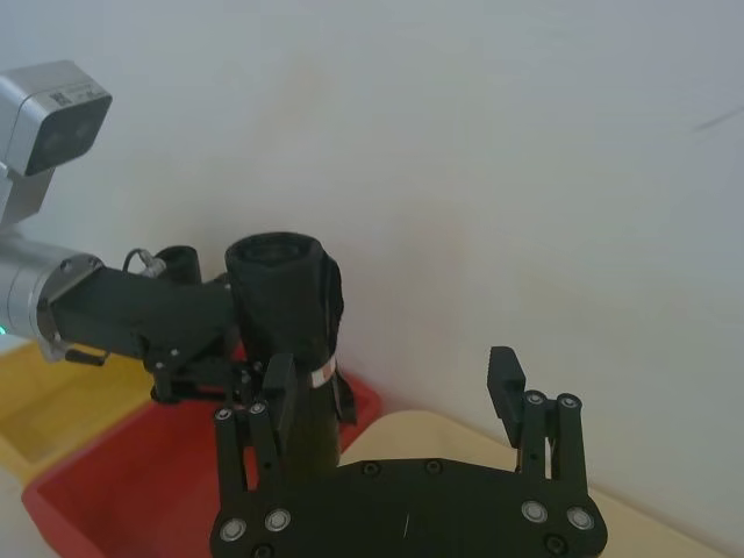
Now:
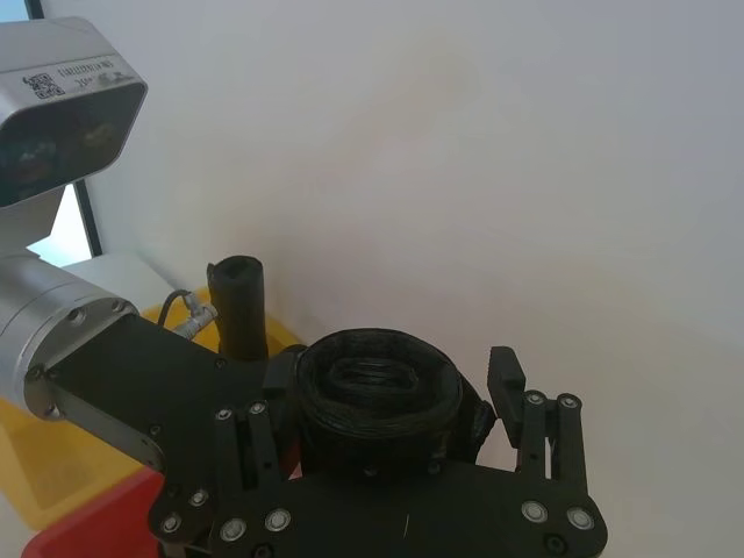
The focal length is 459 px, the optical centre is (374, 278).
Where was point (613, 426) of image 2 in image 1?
[469, 318]
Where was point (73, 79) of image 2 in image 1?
[74, 95]
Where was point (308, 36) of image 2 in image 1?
[213, 59]
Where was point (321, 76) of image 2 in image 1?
[227, 90]
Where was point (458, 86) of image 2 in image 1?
[328, 89]
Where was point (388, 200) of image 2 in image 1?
[292, 181]
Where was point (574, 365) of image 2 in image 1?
[437, 279]
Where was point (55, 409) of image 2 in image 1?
[56, 335]
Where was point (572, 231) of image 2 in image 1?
[418, 182]
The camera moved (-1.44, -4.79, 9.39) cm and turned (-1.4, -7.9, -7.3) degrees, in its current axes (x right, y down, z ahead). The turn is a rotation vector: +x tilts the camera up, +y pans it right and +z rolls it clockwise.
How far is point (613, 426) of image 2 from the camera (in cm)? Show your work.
Match in image 1: (469, 318)
Lens distortion: small
Corrected for the turn = (469, 318) rotated by (1.4, 7.9, 7.3) degrees = (531, 324)
Shift in y = 324 - 426 = -102 px
Pixels from centre = 324 - 278 = 46 px
Depth = (focal length · move down - pixels from centre · move ahead) / shift = (459 · (-4.79) - 46 · 9.39) / (-102) = (-2198.61 - 431.94) / (-102) = -2630.55 / (-102) = 25.8 cm
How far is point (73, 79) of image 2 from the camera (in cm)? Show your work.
Match in image 1: (74, 95)
Lens distortion: small
Corrected for the turn = (74, 95) rotated by (1.4, 7.9, 7.3) degrees = (179, 65)
Shift in x = 179 - 73 = 106 px
Pixels from centre = 179 - 374 = -195 px
Depth = (focal length · move right - pixels from centre · move ahead) / shift = (459 · (-1.44) - (-195) · 9.39) / 106 = (-660.96 - (-1831.05)) / 106 = 1170.09 / 106 = 11.0 cm
